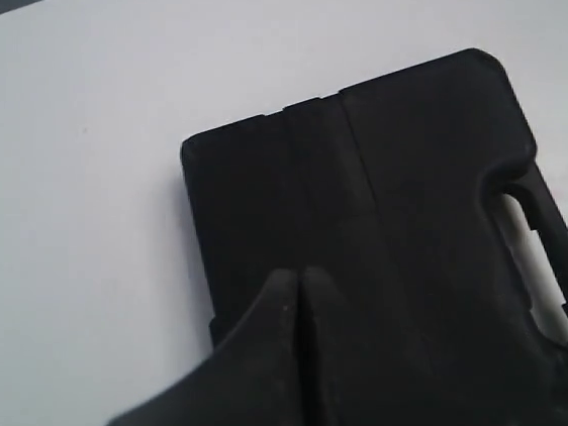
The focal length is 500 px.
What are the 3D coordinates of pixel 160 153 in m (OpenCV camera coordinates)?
(-0.096, -0.046, 0.386)

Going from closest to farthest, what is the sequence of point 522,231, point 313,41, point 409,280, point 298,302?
point 298,302 → point 409,280 → point 522,231 → point 313,41

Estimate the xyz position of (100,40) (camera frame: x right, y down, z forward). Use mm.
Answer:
(-154, -145, 420)

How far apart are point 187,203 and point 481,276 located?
0.210 m

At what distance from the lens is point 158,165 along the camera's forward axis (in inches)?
15.14

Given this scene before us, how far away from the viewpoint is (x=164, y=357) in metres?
0.350

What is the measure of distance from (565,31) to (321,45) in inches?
6.94

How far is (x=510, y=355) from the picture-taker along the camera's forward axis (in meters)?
0.263

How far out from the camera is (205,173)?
1.024ft

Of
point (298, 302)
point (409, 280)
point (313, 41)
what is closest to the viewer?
point (298, 302)

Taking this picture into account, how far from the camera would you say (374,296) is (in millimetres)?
278

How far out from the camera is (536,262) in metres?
0.323

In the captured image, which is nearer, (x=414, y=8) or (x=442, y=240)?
(x=442, y=240)

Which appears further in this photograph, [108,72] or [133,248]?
[108,72]

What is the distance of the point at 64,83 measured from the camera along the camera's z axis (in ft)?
1.365

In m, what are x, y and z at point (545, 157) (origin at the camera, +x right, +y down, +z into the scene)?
(0.178, -0.038, 0.337)

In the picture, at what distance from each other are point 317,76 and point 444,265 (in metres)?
0.180

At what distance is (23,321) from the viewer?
373 mm

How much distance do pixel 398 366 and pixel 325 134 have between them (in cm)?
24.1

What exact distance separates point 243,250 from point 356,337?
0.214 meters

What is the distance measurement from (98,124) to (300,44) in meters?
0.174

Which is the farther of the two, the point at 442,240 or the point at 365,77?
the point at 365,77

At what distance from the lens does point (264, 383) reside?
0.226 ft
